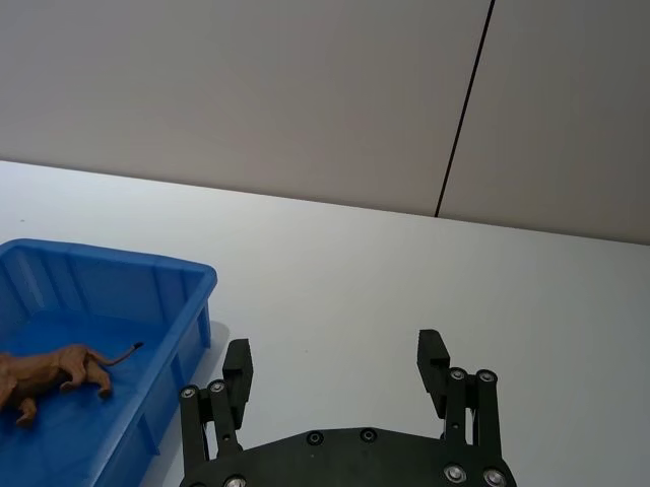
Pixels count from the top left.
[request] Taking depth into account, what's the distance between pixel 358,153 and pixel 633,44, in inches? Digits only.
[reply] 12.4
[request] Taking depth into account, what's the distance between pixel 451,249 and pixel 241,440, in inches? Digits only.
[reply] 13.1
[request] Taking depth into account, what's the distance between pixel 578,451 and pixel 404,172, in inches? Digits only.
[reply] 14.2
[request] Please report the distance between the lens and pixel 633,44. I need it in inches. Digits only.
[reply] 16.5
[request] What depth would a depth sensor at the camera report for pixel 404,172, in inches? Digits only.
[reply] 21.2
